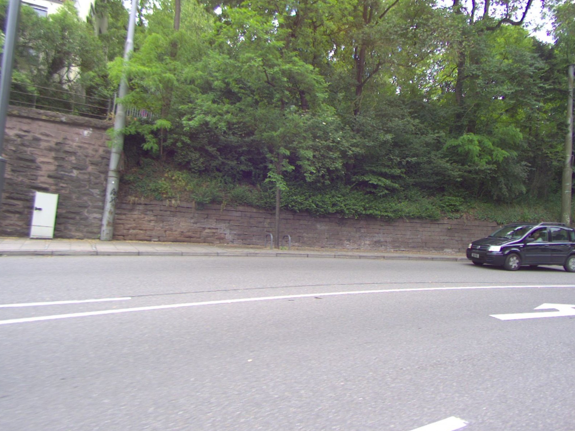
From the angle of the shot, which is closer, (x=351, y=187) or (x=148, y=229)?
(x=148, y=229)

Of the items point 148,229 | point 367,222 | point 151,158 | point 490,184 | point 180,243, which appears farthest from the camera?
point 490,184

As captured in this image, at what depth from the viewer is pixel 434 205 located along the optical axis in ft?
58.6

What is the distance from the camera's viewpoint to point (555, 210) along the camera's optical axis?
1890 cm

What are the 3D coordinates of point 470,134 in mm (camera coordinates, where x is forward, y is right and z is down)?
(16772, 8364, -3545)

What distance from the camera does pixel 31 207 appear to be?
10596mm

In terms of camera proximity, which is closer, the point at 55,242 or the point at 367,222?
the point at 55,242

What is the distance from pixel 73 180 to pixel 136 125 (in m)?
2.85

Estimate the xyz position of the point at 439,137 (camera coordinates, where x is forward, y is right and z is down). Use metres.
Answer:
(18.71, 7.77, -3.85)

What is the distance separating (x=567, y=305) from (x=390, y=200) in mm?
10879

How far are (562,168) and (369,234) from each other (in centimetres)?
1056

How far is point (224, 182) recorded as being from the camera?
14956 millimetres

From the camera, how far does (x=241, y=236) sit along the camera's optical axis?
573 inches

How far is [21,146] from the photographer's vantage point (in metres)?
11.0

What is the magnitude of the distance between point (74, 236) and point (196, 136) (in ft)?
19.0

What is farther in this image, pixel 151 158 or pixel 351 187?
pixel 351 187

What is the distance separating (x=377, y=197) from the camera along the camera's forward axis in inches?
671

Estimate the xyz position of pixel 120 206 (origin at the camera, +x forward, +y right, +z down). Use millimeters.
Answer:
(12585, -6030, -311)

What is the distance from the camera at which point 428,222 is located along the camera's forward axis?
17549mm

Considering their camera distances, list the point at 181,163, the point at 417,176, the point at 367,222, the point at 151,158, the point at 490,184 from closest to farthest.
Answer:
the point at 151,158
the point at 181,163
the point at 367,222
the point at 417,176
the point at 490,184

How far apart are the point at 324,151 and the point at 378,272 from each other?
803 centimetres

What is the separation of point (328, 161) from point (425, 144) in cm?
773

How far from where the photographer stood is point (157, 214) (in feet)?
43.1
